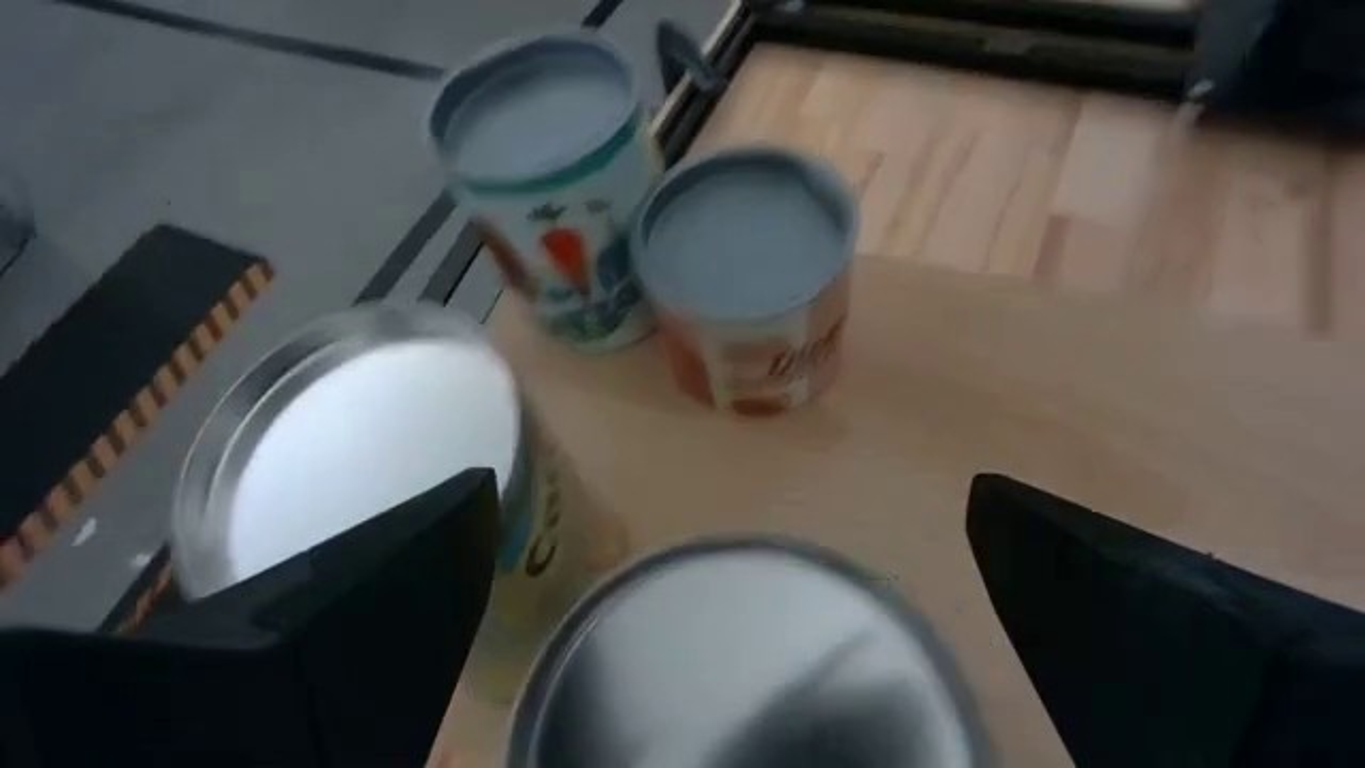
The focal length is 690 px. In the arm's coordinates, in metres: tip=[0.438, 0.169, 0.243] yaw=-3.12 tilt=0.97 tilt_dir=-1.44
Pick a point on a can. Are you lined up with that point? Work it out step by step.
Can: pixel (747, 225)
Spot straight below the gripper: (781, 664)
Error right in the image ≈ 0.001 m
Error up in the image ≈ 0.111 m
Image right, in the arm's axes = (cos(yaw), sin(yaw)) = (cos(-3.12), sin(-3.12)) = (-1.000, -0.022)
Image up, in the arm's axes = (-sin(yaw), cos(yaw)) = (0.022, -1.000)
Move = error right × image right + error up × image up = 0.001 × (-1.000, -0.022) + 0.111 × (0.022, -1.000) = (0.001, -0.111) m
New position = tip + move = (0.438, 0.169) + (0.001, -0.111) = (0.439, 0.058) m
Length of the move = √(0.001² + (-0.111)²) = 0.111 m
Lined up (within 0.02 m)? 0.111 ≥ 0.02, so no
